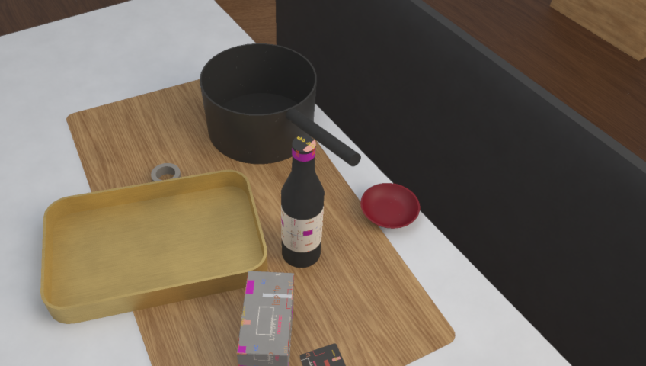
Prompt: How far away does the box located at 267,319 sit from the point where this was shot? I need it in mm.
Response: 763

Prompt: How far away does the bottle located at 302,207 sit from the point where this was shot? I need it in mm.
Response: 808

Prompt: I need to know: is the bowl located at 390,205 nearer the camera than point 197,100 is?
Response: yes

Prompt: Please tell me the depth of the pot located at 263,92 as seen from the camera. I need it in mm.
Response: 1179

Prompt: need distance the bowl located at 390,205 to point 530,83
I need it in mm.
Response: 310

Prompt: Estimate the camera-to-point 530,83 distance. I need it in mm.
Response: 1004

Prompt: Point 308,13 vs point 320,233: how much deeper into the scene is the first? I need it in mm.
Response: 647

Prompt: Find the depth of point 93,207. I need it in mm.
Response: 963

